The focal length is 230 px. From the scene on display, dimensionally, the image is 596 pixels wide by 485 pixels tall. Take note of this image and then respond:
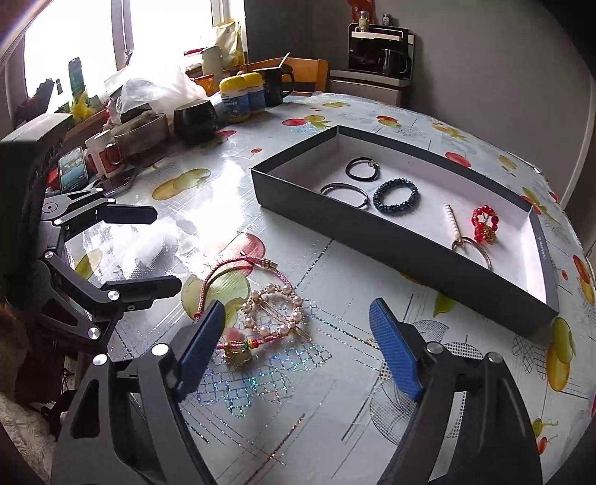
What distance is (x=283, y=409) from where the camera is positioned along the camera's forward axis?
10.2cm

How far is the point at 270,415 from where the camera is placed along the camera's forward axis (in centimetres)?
10.0

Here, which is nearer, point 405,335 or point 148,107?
point 405,335

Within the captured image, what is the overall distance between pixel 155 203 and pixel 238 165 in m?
0.123

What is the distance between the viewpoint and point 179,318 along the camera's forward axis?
0.142 meters

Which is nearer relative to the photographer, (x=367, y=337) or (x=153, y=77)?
(x=367, y=337)

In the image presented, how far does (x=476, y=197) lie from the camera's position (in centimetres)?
21.4

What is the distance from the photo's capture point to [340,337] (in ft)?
0.433

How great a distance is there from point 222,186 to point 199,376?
0.228 metres

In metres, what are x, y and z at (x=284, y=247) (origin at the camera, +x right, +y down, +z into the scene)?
(-0.009, 0.002, 0.187)

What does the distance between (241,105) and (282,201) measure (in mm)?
369

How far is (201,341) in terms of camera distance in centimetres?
8.1

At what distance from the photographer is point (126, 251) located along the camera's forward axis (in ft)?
0.623

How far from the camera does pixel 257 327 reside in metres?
0.138

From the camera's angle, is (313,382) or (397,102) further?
(397,102)

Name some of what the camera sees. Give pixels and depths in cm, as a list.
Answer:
- counter (335, 410): 10.0 cm

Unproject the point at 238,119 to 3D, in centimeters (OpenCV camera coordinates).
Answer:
(-12.6, -27.9, 44.7)

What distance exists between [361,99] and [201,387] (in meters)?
0.750
